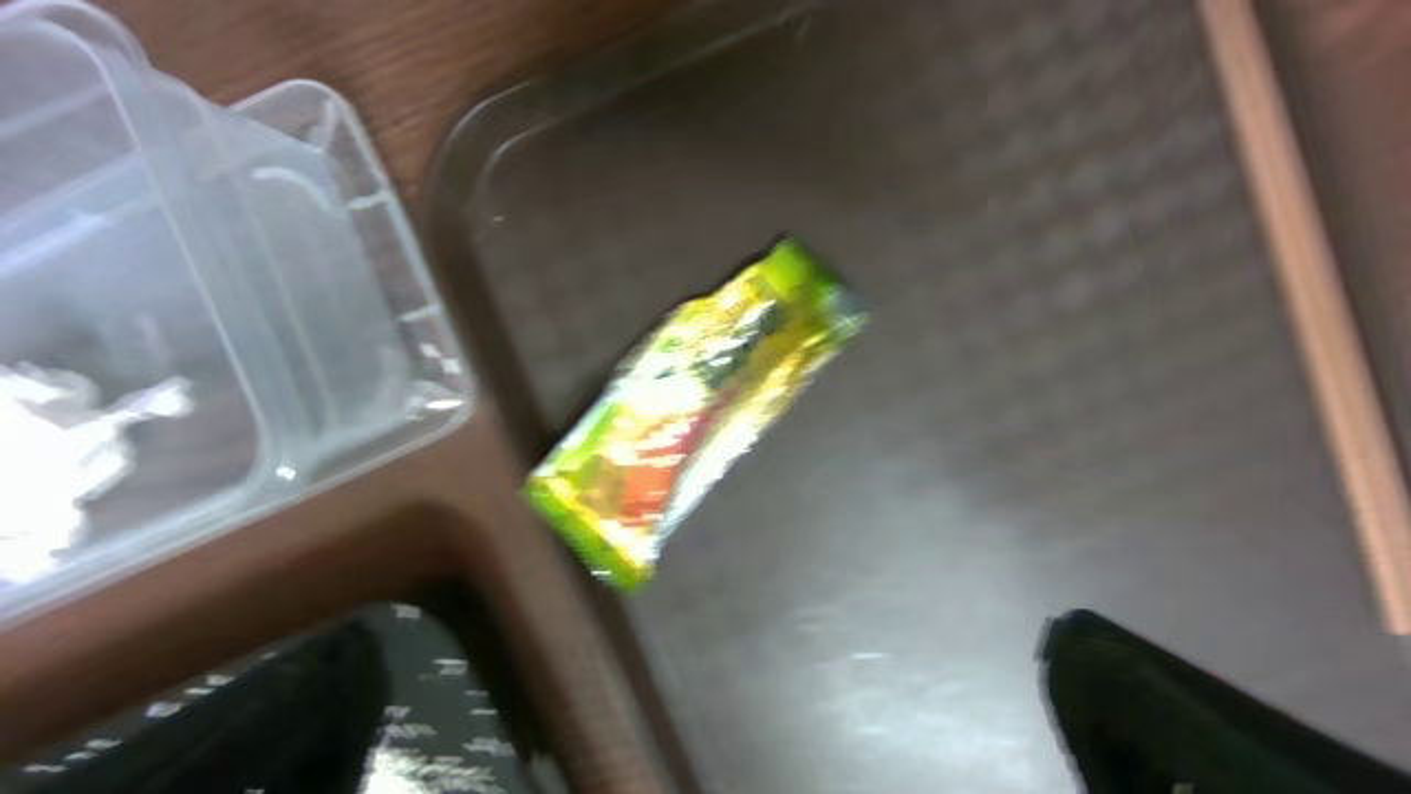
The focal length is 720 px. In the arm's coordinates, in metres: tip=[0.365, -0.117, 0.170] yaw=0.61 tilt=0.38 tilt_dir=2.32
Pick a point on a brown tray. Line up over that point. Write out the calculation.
Brown tray: at (1050, 453)
Going straight down, the gripper lands at: (735, 450)
Gap right in the image ≈ 0.116 m
Gap up in the image ≈ 0.000 m
Image right, in the arm's axes = (cos(yaw), sin(yaw)) = (cos(0.61), sin(0.61)) = (0.820, 0.573)
Image up, in the arm's axes = (-sin(yaw), cos(yaw)) = (-0.573, 0.820)
Move = gap right × image right + gap up × image up = 0.116 × (0.820, 0.573) + 0.000 × (-0.573, 0.820) = (0.095, 0.066) m
New position = tip + move = (0.365, -0.117) + (0.095, 0.066) = (0.460, -0.051) m
Distance to move = √(0.095² + 0.066²) = 0.116 m
Lined up already (within 0.02 m)? 0.116 ≥ 0.02, so no
